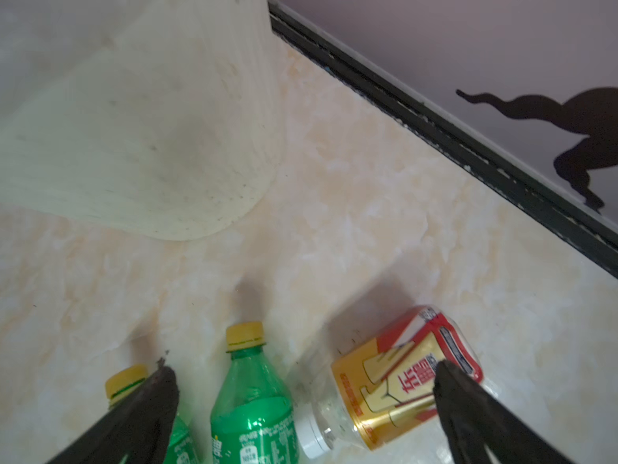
<question>Relative move from jaws to the white-capped bottle @ <396, 394>?</question>
<answer>Right 6.3 cm, down 8.8 cm, forward 4.9 cm</answer>
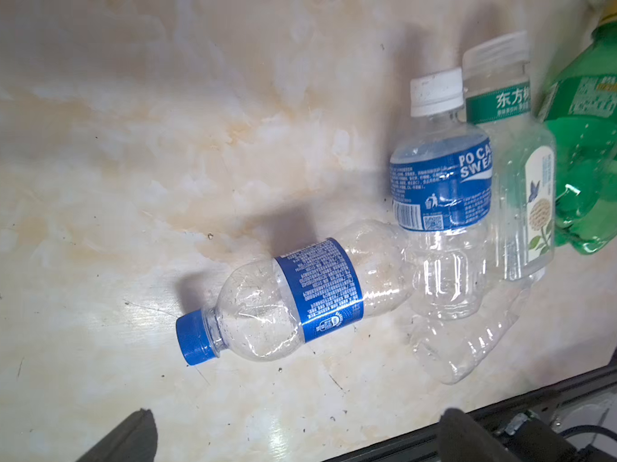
<question>Relative move from jaws to the Pocari Sweat bottle @ <439, 187>?</question>
<answer>Right 9.4 cm, up 3.9 cm, forward 12.6 cm</answer>
